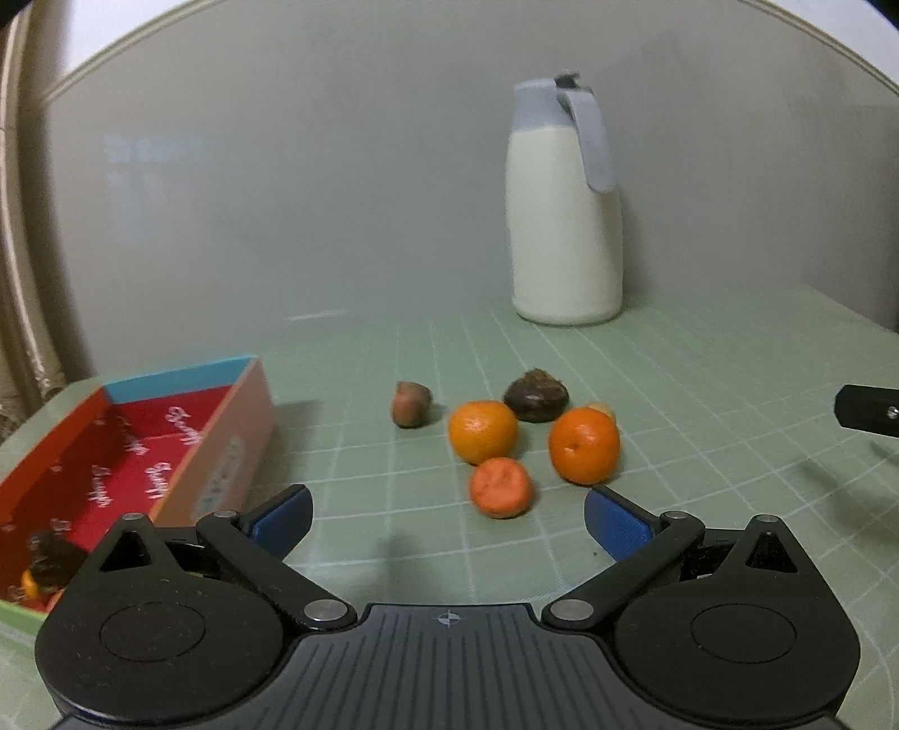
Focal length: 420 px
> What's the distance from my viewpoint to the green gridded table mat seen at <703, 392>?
27.8 cm
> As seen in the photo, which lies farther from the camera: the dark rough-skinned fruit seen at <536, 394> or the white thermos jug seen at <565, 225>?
The white thermos jug
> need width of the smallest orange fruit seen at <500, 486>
3.0 cm
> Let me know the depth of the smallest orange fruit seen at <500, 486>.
19.4 cm
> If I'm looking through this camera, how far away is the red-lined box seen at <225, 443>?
20.8 cm
